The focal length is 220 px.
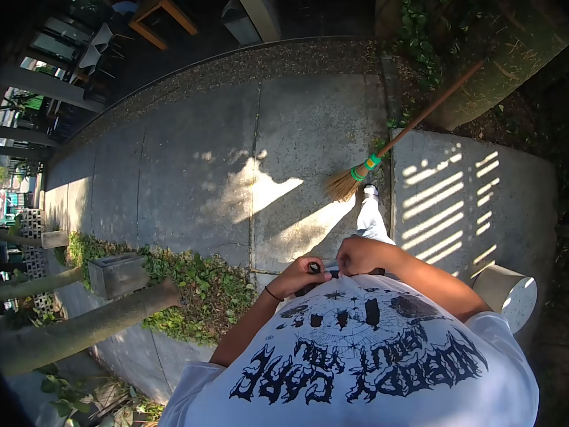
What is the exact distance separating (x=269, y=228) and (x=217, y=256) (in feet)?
1.69

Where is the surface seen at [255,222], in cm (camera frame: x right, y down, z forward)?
(-22.3, 6.8, 164.7)

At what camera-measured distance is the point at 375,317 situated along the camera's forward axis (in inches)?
9.06

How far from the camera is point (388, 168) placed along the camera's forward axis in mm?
1362

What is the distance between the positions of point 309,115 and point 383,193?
2.605 feet

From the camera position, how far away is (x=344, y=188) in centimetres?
129.5

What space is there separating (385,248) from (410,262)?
64mm

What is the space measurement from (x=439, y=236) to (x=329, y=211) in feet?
2.56

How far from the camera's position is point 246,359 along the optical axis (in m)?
0.20

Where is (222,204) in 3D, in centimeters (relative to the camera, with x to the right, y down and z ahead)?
(-50.0, -7.5, 170.8)

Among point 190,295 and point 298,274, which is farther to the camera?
point 190,295

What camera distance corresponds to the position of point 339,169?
4.860ft

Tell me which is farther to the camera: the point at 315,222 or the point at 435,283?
the point at 315,222

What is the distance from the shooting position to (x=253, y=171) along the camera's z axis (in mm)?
1638

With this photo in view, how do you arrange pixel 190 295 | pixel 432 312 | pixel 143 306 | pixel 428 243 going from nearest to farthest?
pixel 432 312 → pixel 428 243 → pixel 143 306 → pixel 190 295

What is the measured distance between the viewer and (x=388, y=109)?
4.409ft

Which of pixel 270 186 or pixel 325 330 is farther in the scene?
pixel 270 186

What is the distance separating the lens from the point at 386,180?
1.38 m

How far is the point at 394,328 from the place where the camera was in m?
0.20

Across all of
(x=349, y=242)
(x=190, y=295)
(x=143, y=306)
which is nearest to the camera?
(x=349, y=242)

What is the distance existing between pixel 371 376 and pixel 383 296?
14.2cm

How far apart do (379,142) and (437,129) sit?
1.523ft

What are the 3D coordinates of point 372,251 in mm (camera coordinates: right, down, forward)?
(182, 80, 425)
